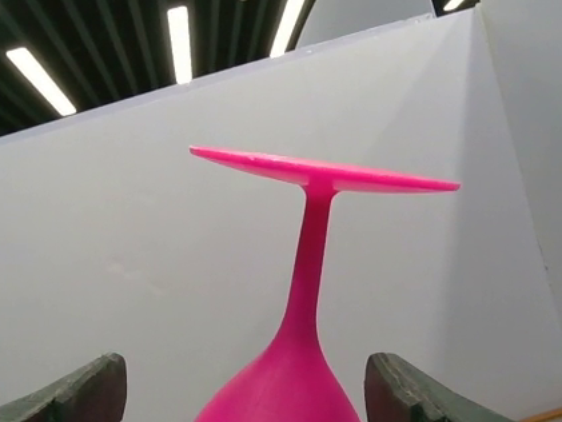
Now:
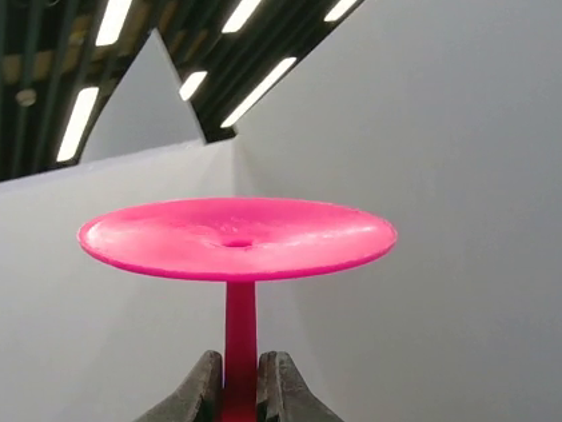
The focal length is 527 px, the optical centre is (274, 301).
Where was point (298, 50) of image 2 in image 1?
out of view
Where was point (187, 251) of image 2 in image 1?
moved
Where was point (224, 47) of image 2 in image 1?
out of view
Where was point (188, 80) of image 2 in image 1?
out of view
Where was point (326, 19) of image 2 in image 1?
out of view
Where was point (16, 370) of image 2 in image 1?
[230, 261]
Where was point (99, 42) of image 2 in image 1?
out of view
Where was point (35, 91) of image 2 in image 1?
out of view
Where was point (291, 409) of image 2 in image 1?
on the gripper
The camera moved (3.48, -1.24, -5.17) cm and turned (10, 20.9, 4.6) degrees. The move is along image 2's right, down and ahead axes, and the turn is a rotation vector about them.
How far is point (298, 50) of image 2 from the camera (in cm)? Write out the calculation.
Match in image 1: out of view, so can't triangulate
Estimated depth ≈ 356.0 cm
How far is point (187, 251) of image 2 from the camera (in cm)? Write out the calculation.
Match in image 1: it moved, so can't triangulate
Estimated depth ≈ 11.8 cm
